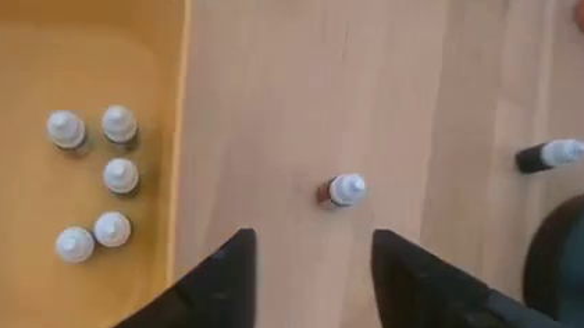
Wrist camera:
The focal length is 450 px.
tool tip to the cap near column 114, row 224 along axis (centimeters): 11
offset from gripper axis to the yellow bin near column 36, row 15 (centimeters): left: 15, up: 6
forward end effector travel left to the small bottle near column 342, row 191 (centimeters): 14
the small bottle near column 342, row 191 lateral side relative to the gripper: right
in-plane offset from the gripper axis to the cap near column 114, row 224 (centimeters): left: 9, down: 4
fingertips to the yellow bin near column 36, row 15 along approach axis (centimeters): 18
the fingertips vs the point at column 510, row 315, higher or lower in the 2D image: higher
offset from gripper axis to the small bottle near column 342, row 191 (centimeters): right: 3, down: 4
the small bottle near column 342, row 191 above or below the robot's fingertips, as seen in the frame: above
